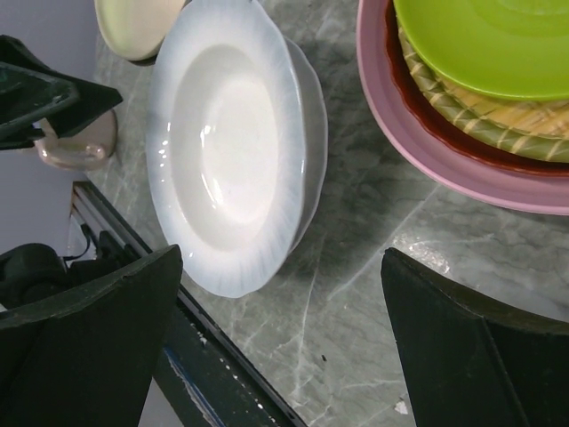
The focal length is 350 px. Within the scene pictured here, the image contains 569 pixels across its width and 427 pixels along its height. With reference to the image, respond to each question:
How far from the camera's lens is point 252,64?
23.6 centimetres

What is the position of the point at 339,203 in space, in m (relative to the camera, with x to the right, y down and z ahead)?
(0.033, -0.006, 0.246)

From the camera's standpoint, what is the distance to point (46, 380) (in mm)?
70

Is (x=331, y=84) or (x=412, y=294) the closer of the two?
(x=412, y=294)

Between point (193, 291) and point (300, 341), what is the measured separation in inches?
6.42

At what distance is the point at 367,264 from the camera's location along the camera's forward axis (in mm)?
230

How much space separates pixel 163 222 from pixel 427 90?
24.0 centimetres

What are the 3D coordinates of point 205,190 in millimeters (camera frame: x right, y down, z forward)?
(-75, -18, 306)

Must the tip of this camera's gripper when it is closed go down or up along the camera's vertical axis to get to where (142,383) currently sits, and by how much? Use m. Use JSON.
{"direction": "down", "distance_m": 0.038}

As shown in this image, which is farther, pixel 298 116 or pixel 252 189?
pixel 252 189

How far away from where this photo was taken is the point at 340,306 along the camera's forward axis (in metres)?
0.246

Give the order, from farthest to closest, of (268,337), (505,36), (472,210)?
(268,337), (472,210), (505,36)

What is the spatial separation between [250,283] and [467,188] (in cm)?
13.8

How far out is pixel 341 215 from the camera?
24.4 centimetres

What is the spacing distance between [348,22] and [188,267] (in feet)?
0.717

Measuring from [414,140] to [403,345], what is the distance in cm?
10.6

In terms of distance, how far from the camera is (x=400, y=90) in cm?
18.6

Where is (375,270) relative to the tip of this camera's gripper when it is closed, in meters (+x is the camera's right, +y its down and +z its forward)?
(0.060, 0.020, 0.077)

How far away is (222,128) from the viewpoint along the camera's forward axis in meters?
0.290

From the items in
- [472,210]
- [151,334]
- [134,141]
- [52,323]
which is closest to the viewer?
[52,323]

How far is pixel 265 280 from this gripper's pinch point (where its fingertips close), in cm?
6.9

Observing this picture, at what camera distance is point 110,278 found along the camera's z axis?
10.4cm

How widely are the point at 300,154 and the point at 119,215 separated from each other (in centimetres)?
45.9

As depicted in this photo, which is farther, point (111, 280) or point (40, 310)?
point (111, 280)

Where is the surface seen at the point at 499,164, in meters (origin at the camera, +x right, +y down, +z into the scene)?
(0.093, -0.021, 0.154)

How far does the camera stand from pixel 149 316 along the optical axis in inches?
4.64

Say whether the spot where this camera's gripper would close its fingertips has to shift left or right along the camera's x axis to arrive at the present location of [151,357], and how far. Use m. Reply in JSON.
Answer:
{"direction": "left", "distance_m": 0.043}
